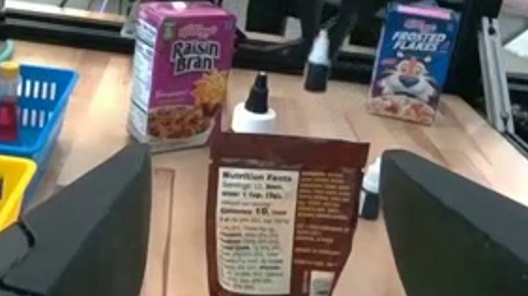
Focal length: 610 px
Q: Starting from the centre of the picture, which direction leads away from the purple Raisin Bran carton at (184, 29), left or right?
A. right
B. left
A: A.
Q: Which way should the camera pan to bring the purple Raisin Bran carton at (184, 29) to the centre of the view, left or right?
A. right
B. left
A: B.
